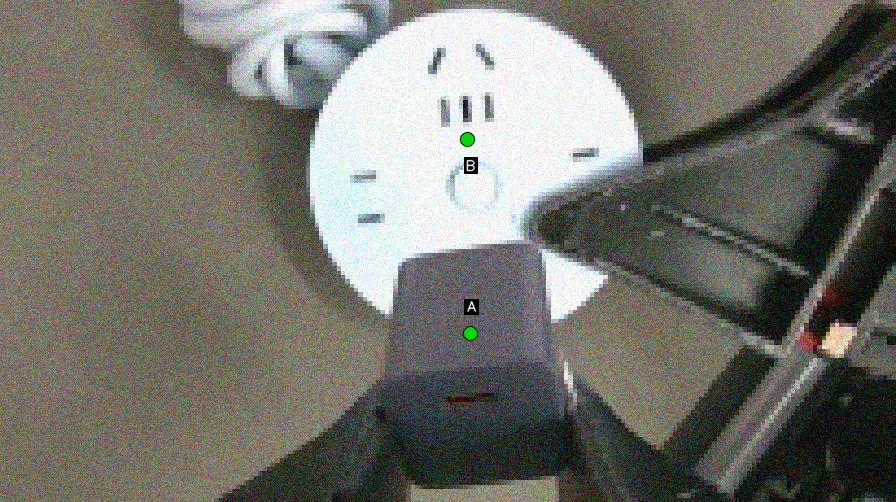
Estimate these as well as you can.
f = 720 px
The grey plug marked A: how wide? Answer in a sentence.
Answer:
It measures about 28mm.
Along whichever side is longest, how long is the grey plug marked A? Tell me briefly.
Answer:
About 42mm, I think.
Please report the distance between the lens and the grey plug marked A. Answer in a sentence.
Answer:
It's roughly 114mm from the lens.
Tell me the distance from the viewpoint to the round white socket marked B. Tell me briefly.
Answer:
Close to 213mm.
